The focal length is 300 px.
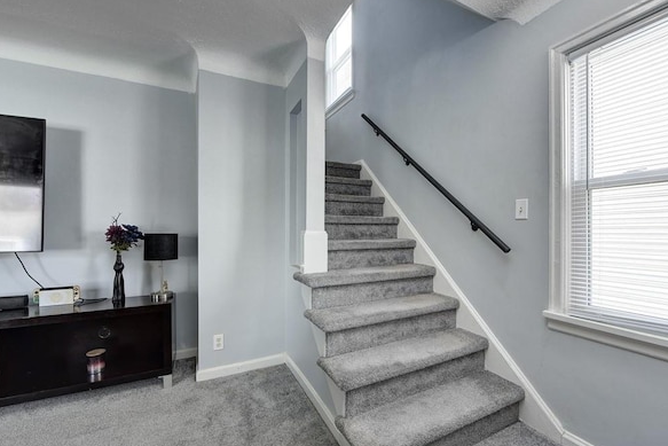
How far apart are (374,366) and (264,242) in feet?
4.65

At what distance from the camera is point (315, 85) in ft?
6.82

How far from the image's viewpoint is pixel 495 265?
72.8 inches

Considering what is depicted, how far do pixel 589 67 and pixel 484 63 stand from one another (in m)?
0.65

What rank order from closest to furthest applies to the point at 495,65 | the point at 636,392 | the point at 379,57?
the point at 636,392 → the point at 495,65 → the point at 379,57

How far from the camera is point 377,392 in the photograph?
4.99ft

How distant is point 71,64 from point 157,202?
1193 millimetres

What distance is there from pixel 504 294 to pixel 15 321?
292 cm

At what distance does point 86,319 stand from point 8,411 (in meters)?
0.67

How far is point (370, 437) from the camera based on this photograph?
4.28ft

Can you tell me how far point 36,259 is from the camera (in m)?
2.32

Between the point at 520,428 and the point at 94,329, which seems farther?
the point at 94,329

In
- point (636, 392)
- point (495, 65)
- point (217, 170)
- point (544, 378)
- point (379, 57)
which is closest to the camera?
point (636, 392)

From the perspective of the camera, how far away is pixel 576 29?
1474 mm

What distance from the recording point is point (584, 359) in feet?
4.64

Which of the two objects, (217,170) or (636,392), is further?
(217,170)

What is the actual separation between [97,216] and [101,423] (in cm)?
152

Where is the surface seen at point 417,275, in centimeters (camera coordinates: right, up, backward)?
(62, -39, -220)

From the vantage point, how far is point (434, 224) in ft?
7.69

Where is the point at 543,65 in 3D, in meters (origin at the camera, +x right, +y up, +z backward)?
(1.13, 0.84, -1.61)

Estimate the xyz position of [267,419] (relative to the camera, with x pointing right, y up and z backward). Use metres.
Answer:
(-0.39, -1.16, -1.78)

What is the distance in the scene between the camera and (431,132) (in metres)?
2.44
